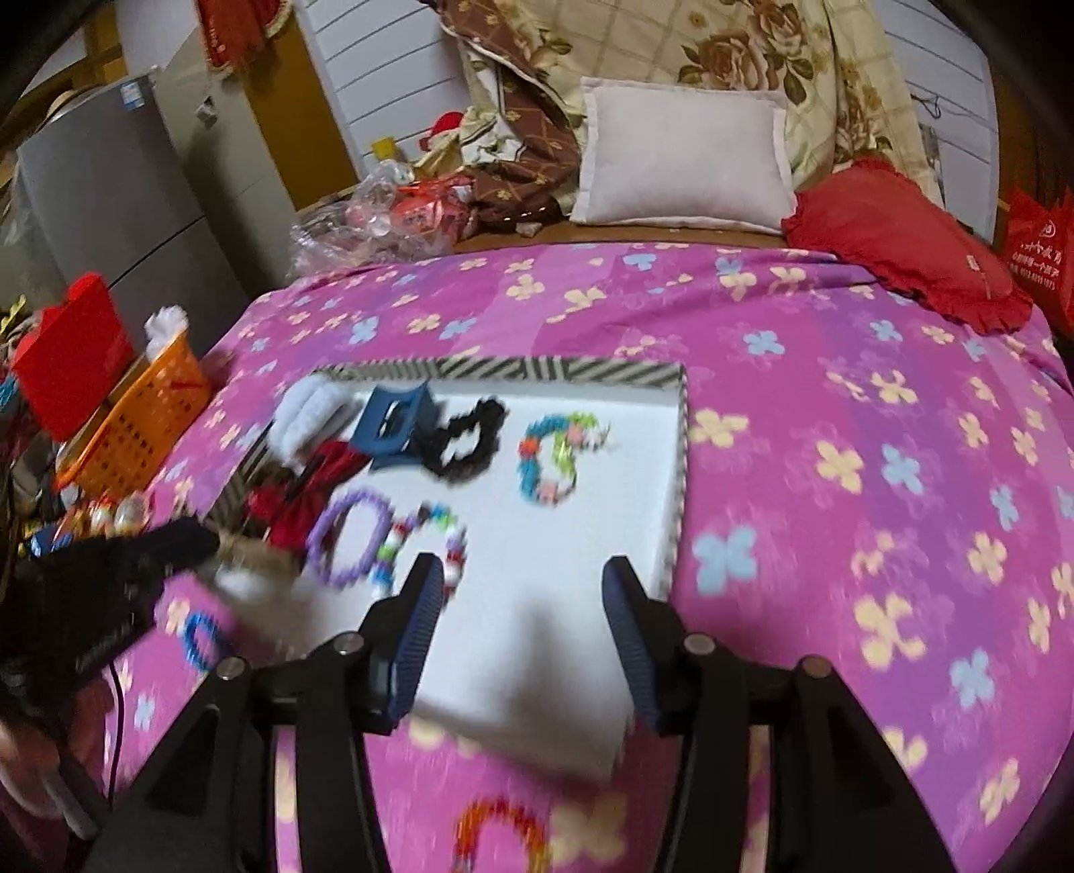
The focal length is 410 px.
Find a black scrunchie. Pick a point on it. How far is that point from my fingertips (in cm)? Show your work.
Where the fingertips would meet: at (521, 572), depth ≈ 12.9 cm
Black scrunchie: at (486, 420), depth ≈ 28.0 cm
Ahead = object depth - fingertip depth = 28.0 - 12.9 = 15.1 cm
Right of the fingertips ≈ -2.2 cm
Down from the fingertips ≈ -6.4 cm
Total distance = √(ahead² + right² + down²) = √(15.1² + (-2.2)² + (-6.4)²) = 16.5 cm
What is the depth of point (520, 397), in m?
0.300
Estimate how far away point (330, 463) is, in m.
0.288
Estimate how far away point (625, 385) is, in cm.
26.2
